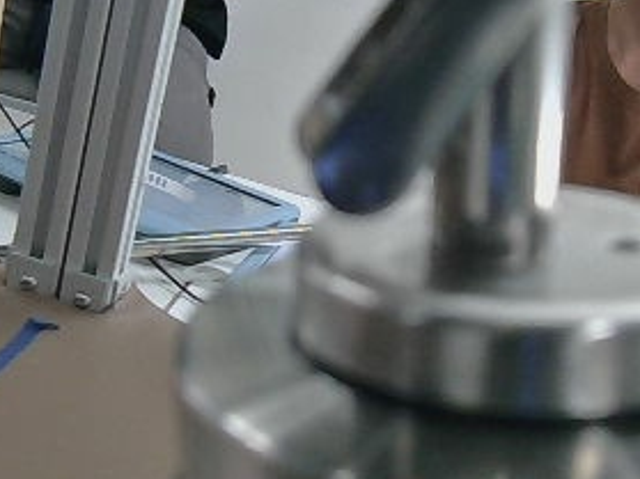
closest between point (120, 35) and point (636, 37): Point (120, 35).
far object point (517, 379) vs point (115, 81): Point (115, 81).
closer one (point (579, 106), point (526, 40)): Point (526, 40).
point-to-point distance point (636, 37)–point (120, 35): 113.6 cm.
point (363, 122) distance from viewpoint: 18.2 cm.
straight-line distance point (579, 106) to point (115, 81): 112.2 cm.
